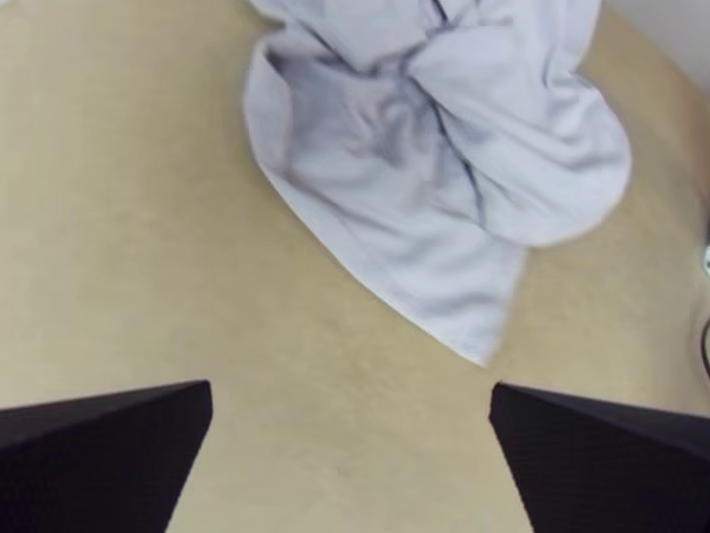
Q: Give me the range from the camera to point <183, 170>. Reply in plain English.
A: The distance from the camera to point <183, 170> is 0.290 m.
Q: For this image, determine the depth of point <579, 474>. Reply in plain English.
A: Measured from the camera, point <579, 474> is 0.070 m away.
Q: What's the z-distance of point <26, 178> from the camera? Reply in plain English.
A: The depth of point <26, 178> is 0.264 m.
Q: Could you estimate how far point <383, 238> is from the camera? Reply in plain English.
A: Point <383, 238> appears at a camera distance of 0.300 m.
Q: Does point <8, 404> sit beyond the 0.51 m mark from the camera? (Y/N)
A: N
